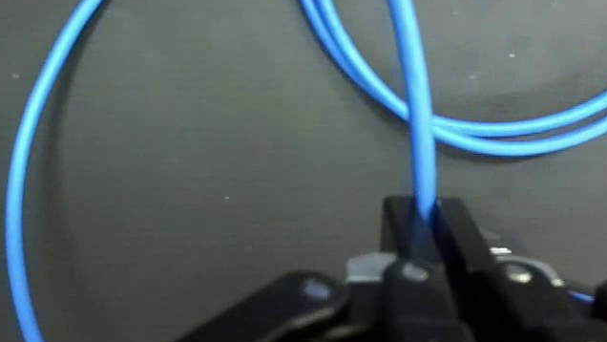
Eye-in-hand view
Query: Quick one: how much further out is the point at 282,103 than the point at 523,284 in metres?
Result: 0.179
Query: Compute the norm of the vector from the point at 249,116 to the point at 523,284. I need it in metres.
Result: 0.196
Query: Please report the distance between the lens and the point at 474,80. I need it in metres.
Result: 0.302
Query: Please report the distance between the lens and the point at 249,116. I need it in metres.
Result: 0.305
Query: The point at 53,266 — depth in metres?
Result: 0.319
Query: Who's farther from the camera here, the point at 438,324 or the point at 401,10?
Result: point at 401,10
